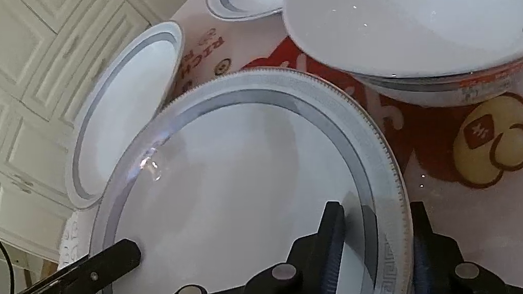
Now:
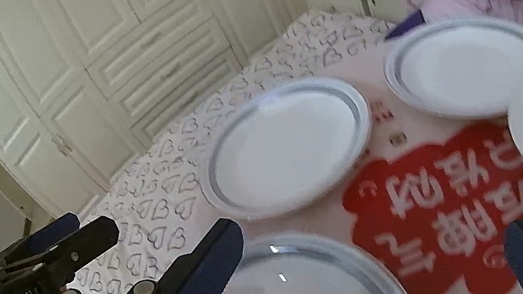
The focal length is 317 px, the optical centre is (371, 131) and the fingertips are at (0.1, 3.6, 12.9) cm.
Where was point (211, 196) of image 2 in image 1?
[71, 192]
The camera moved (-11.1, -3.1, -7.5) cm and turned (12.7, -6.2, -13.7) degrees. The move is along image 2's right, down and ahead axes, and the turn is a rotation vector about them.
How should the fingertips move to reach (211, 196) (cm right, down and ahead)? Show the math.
Match in image 1: (71, 192)
Lens distortion: too large to triangulate
Estimated depth ≈ 29.6 cm
Right of the camera ≈ -16.7 cm
Down from the camera ≈ 6.8 cm
From the fingertips = (right, down, depth) - fingertips = (-16.7, 6.8, 29.6) - (0.1, 3.6, 12.9) = (-16.8, 3.2, 16.7) cm
Between the fingers? no
